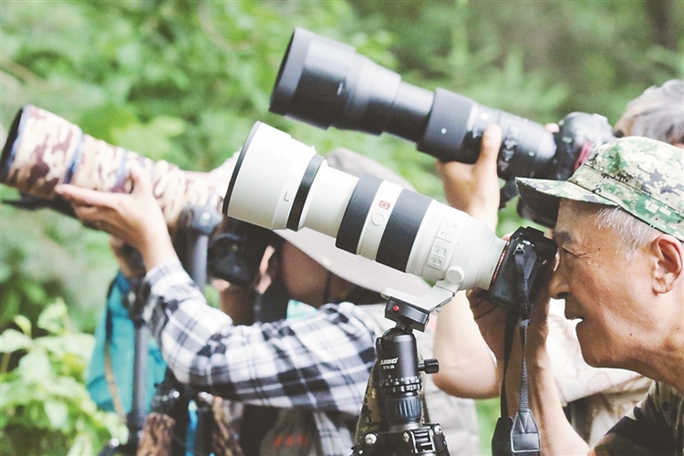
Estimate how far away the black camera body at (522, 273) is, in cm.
383.3
